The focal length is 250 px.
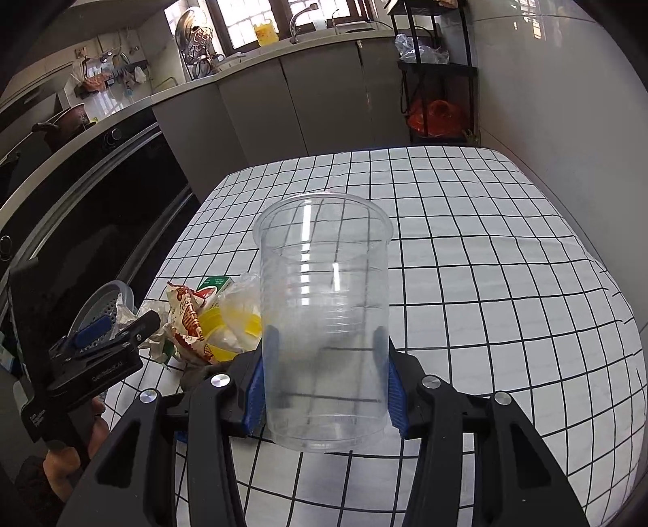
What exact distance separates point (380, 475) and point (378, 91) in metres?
1.247

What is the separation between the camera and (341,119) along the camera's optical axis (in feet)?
3.348

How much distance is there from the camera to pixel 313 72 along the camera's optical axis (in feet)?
2.774

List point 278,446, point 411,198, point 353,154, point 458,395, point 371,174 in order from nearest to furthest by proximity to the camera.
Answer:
point 458,395, point 278,446, point 411,198, point 371,174, point 353,154

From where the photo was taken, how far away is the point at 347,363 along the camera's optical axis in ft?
0.278

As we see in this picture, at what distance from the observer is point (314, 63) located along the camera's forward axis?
0.807 m

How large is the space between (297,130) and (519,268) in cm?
118.7

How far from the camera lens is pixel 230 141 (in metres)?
1.073

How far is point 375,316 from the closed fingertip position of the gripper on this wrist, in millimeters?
46

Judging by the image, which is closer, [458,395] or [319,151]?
[458,395]

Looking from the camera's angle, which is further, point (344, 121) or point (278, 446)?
point (344, 121)

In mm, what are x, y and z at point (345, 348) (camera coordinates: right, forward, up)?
(7, 86, -25)

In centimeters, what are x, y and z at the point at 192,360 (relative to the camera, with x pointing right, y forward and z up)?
(-10.4, 16.8, -6.6)

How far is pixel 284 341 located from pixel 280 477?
15.2 centimetres

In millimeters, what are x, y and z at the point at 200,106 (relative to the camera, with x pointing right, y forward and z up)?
(-557, 818, 760)

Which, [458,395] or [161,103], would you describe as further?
[161,103]

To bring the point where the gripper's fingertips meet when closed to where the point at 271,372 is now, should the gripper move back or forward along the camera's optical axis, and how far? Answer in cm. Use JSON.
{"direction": "back", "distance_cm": 4.0}

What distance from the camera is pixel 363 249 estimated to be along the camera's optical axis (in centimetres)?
9.6

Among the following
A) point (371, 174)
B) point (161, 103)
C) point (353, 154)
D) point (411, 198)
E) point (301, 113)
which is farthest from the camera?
point (301, 113)

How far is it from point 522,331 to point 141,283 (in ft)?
2.888

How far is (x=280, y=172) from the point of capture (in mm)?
497

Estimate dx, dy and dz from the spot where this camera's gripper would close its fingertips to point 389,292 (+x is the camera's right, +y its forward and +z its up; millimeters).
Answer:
(64, 118, 20)

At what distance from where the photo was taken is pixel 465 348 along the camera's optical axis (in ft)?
0.620

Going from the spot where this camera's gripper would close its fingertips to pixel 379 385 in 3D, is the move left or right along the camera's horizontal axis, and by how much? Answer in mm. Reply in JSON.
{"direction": "right", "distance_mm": 20}

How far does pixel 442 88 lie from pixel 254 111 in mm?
909

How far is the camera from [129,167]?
1.765 feet

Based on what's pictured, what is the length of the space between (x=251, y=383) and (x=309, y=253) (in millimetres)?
52
